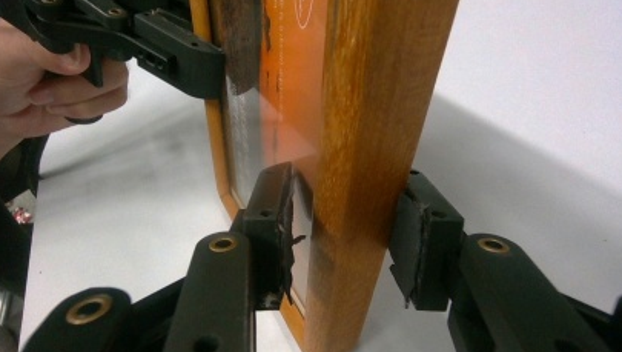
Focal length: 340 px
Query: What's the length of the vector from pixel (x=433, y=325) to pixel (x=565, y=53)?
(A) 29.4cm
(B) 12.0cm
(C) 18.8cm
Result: (C) 18.8cm
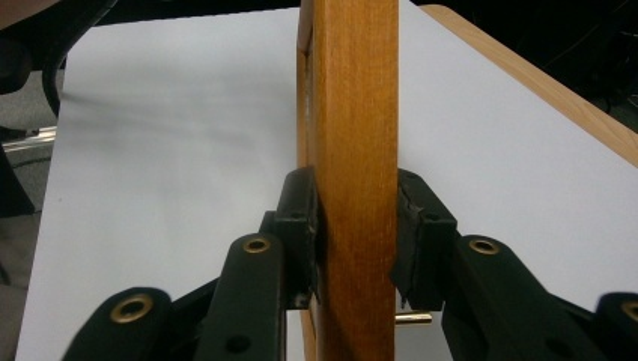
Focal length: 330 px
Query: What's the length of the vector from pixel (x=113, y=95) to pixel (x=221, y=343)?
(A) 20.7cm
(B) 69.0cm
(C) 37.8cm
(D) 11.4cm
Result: (C) 37.8cm
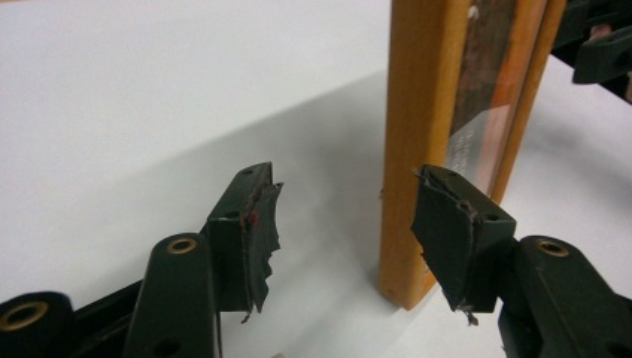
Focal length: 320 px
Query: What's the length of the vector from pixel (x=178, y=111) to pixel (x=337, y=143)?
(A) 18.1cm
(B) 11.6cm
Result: (B) 11.6cm
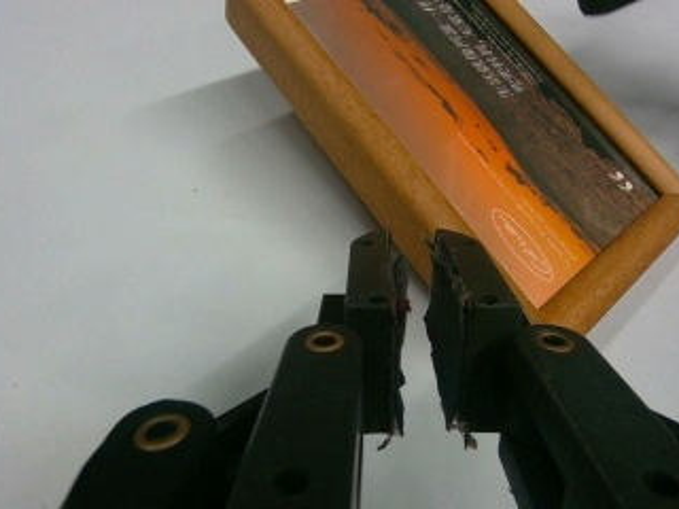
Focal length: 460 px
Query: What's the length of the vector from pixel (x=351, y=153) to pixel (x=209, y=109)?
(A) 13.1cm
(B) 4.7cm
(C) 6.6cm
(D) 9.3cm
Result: (D) 9.3cm
